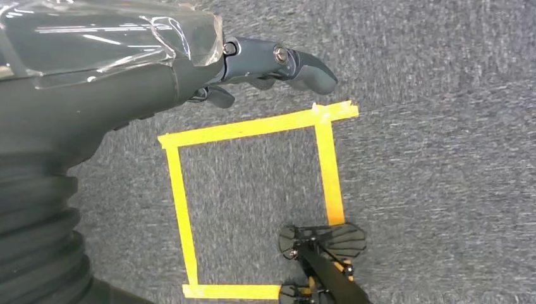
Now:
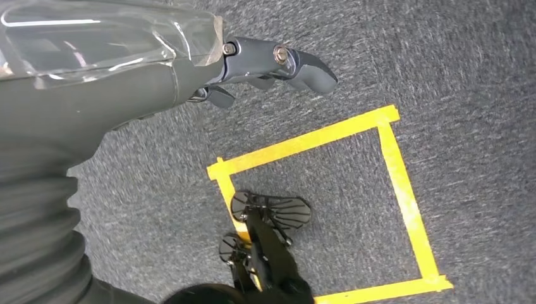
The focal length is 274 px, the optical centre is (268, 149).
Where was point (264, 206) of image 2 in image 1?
[311, 236]
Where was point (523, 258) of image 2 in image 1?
out of view
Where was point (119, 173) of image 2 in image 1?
[158, 240]
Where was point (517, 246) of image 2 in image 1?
out of view
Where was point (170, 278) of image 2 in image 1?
out of view
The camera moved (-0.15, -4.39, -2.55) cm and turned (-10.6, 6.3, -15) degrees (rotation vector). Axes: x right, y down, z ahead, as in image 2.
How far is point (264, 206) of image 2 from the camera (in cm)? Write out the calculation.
Match in image 1: (311, 236)
Lens distortion: small
Without the rotation = (311, 236) rotated by (10.6, -6.3, 15) degrees = (263, 187)
Parallax in y = 187 − 206 = -19 px
Pixels from centre = 187 − 149 = 38 px
Depth = (focal length × move down − pixels from centre × move ahead) ÷ parallax = (274 × (-4.39) − 38 × (-2.55)) ÷ (-19) = (-1202.86 − (-96.9)) ÷ (-19) = -1105.96 ÷ (-19) = 58.2 cm
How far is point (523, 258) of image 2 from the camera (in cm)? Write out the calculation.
Match in image 1: out of view, so can't triangulate
Depth by eye ≈ 50.4 cm
